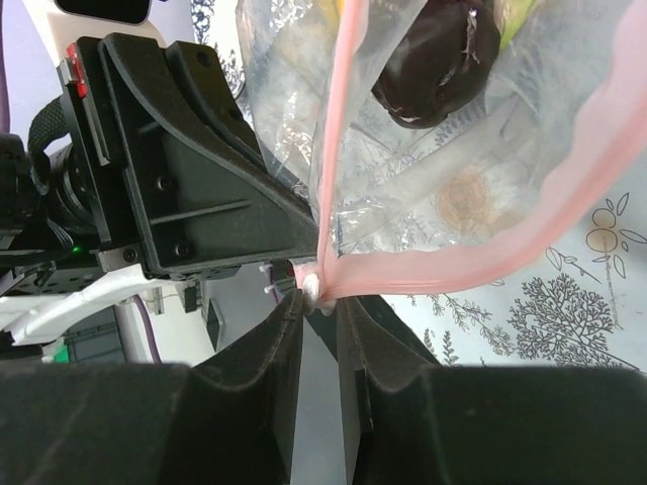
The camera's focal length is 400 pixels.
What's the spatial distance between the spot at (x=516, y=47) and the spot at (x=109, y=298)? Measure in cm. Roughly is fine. The actual distance between the spot at (x=516, y=47) and the spot at (x=109, y=298) is close to 41 centimeters.
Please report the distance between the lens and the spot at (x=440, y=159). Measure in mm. Looking through the camera, the spot at (x=440, y=159) is about 248 millimeters away.
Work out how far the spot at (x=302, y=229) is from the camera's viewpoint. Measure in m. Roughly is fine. Seen from the camera, the spot at (x=302, y=229) lies at a depth of 0.15 meters.
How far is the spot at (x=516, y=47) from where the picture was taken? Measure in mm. The distance between the lens and the spot at (x=516, y=47) is 192 millimeters.
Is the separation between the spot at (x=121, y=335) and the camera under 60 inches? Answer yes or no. no
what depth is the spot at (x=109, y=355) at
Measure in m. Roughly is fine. Looking through the camera, the spot at (x=109, y=355) is about 2.43 meters away.
